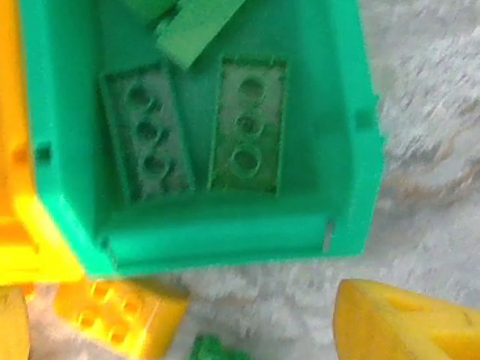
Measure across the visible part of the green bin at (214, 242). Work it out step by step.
Actual size ≈ 11.8 cm
Opposite edges: (25, 51), (358, 18)
Size in pixels = √((358 - 25)² + (51 - 18)²) = 335 px
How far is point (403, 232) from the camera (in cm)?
24.0
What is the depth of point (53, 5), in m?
0.196
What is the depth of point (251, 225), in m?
0.210
